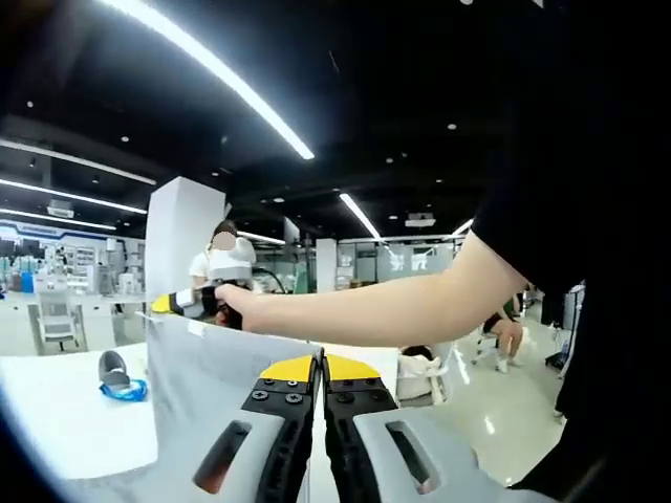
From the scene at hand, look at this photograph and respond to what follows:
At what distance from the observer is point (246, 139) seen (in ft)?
8.19

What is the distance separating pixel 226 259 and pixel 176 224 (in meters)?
3.22

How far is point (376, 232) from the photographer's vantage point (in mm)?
5630

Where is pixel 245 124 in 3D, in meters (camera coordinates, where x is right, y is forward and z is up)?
(-0.966, 2.199, 1.565)

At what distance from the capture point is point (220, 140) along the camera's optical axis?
2.41 meters

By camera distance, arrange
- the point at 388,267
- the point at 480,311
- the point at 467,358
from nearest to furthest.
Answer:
the point at 480,311 → the point at 467,358 → the point at 388,267

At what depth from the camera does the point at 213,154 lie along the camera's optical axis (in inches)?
104.50

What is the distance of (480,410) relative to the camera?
112.3 centimetres

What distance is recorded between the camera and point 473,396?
1349 millimetres

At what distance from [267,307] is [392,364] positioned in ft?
2.46

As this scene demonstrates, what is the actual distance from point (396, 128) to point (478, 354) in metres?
3.02

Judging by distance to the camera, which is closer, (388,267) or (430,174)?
(430,174)

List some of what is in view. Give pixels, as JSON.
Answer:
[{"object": "white table", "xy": [63, 425]}, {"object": "grey towel", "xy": [204, 368]}]

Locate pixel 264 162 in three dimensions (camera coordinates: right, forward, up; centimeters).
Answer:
(-93.6, 306.9, 139.2)

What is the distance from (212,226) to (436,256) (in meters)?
5.12

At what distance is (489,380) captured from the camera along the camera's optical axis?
1495 millimetres

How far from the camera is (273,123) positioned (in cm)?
174.5

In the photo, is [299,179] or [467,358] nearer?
[467,358]
